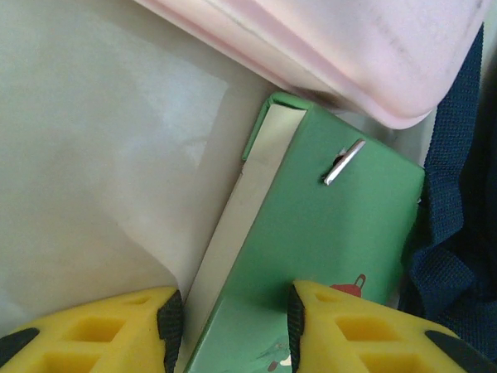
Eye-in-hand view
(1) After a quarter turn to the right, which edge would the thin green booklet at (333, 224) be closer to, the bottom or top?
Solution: Bottom.
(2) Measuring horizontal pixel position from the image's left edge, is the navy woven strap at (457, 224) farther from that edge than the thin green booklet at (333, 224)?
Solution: Yes.
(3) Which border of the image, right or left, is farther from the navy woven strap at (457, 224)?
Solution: Left.
